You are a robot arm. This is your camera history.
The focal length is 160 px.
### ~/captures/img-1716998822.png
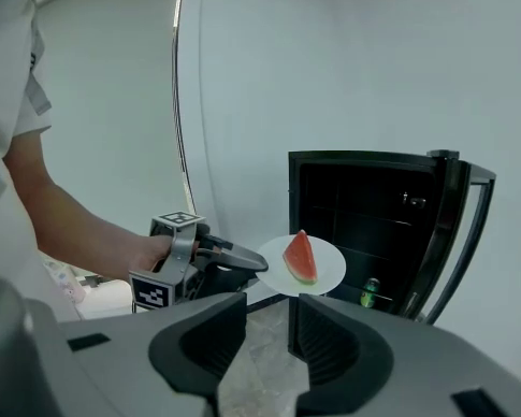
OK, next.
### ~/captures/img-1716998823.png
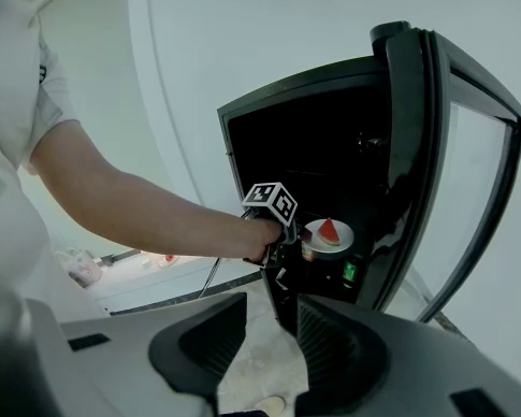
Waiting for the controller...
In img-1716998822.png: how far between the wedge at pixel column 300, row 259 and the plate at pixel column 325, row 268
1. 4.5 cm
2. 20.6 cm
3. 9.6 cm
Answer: 1.
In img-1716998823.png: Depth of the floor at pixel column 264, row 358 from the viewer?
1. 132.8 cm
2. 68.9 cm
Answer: 2.
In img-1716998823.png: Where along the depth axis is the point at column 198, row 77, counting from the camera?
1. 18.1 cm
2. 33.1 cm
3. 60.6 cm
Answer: 3.
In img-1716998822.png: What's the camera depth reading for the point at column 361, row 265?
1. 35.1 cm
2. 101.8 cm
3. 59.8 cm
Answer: 3.
